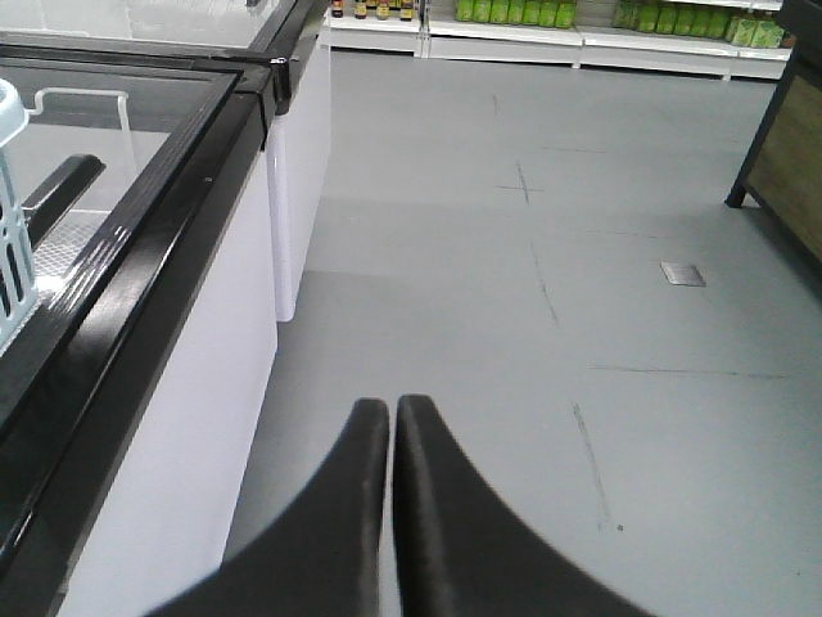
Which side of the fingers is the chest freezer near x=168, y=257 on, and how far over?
Left 0.176m

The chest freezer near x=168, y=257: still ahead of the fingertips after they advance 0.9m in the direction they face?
No

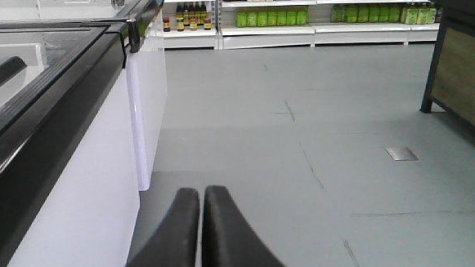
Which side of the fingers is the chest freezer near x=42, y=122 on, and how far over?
Left 0.171m

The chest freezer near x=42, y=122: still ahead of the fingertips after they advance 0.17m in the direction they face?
Yes

